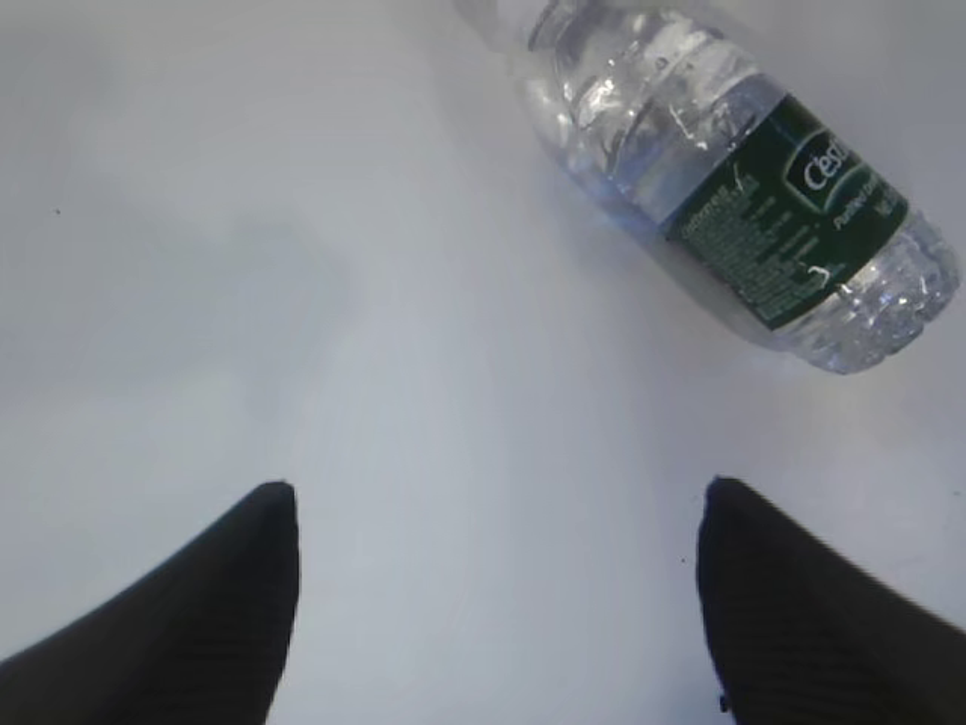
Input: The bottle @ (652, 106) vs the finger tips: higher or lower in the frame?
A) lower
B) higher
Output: B)
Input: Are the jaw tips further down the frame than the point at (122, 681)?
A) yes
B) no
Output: B)
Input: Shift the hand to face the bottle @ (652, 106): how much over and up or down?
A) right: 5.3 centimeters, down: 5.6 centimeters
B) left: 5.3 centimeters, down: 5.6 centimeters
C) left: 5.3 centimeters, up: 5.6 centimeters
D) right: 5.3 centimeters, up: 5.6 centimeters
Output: D)
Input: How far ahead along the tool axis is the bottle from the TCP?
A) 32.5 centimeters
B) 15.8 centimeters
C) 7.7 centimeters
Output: B)
